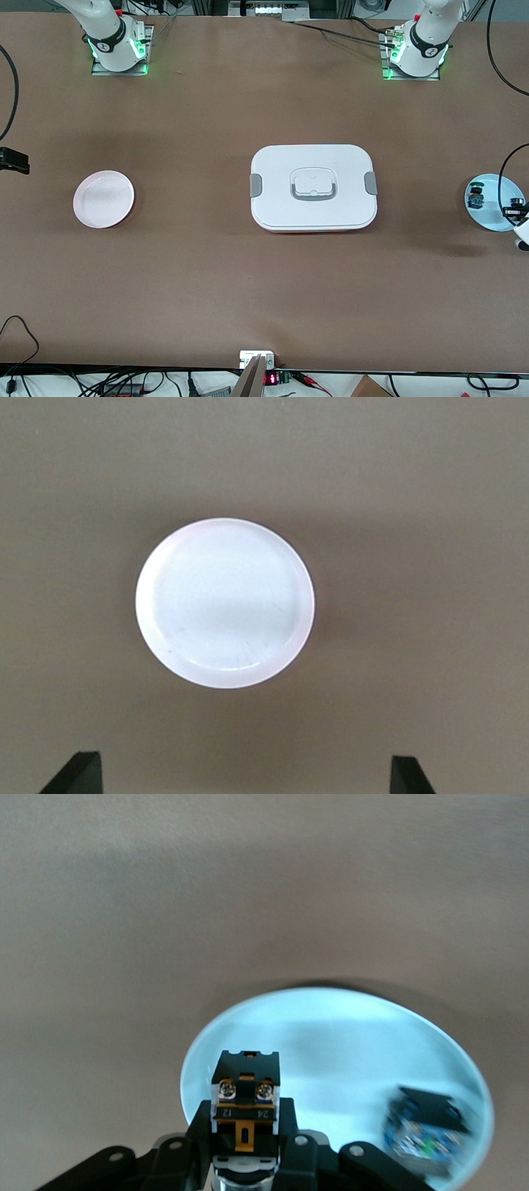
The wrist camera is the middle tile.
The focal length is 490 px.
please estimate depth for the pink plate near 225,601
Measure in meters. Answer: 0.528 meters
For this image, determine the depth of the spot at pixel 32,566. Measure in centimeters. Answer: 52.0 centimeters
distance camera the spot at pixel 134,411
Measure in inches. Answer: 18.9 inches
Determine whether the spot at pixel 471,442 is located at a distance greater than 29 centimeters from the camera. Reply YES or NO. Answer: YES
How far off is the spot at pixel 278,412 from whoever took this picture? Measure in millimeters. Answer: 480 millimeters
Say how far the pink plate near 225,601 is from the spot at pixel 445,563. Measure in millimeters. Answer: 240 millimeters
